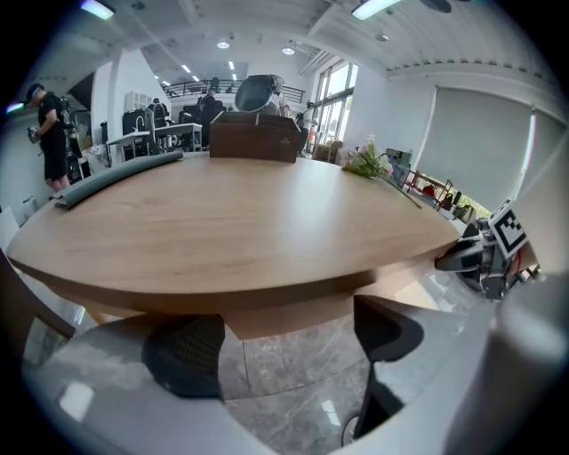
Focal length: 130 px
What is the distance between the camera and the point at (184, 190)?
[A] 4 centimetres [B] 8 centimetres
[B]
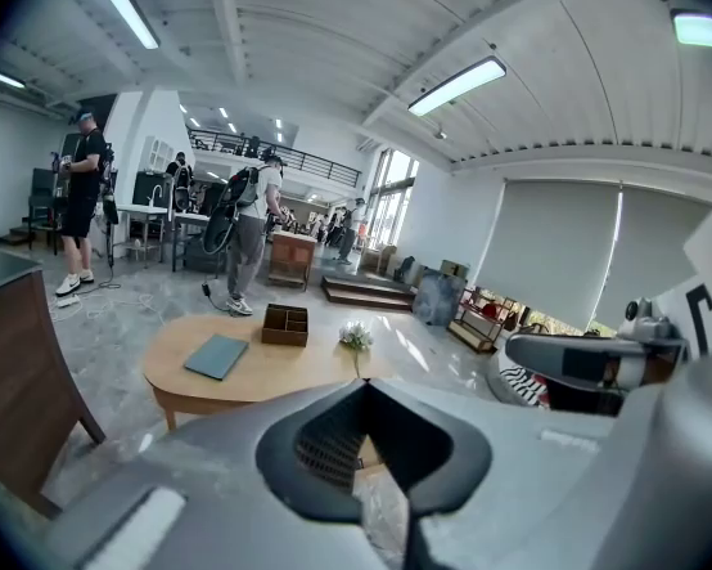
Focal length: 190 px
What is the distance between the camera and the dark organiser box at pixel (285, 323)?
[A] 80 centimetres [B] 51 centimetres
[A]
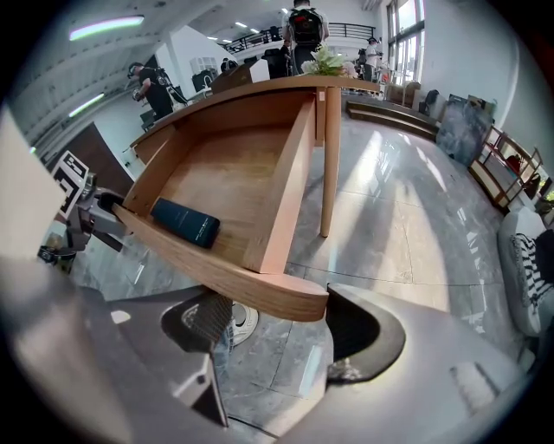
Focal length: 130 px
What is the distance between the camera and the table leg at pixel (331, 166)?
[A] 59 centimetres [B] 28 centimetres [C] 6 centimetres [D] 13 centimetres
[B]
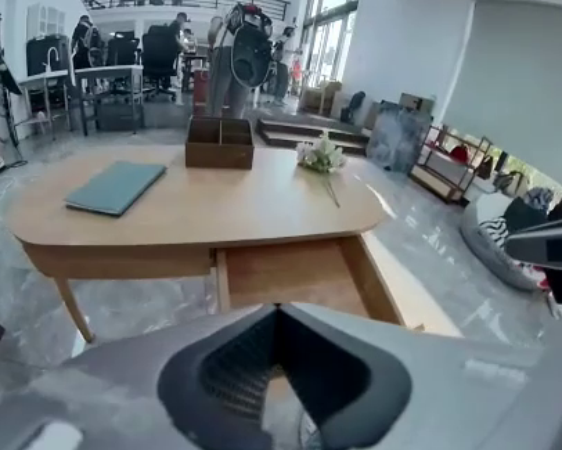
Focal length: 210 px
What is the distance between the camera and the table at pixel (198, 208)?
[A] 75 centimetres [B] 40 centimetres
[B]
